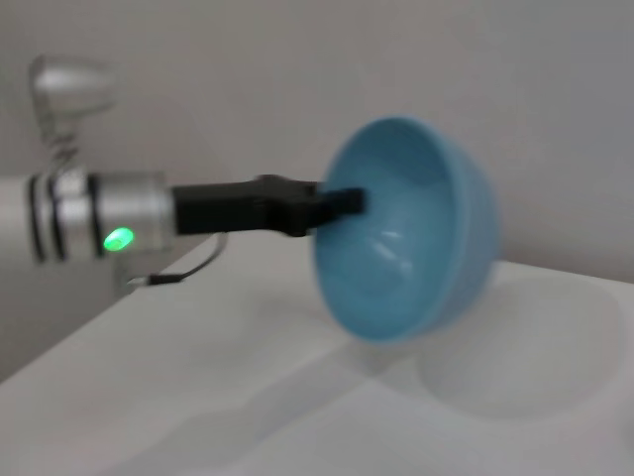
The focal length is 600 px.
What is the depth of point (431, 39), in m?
0.478
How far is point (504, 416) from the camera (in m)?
0.396
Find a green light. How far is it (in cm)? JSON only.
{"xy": [122, 237], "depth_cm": 38.4}
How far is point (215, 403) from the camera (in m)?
0.535
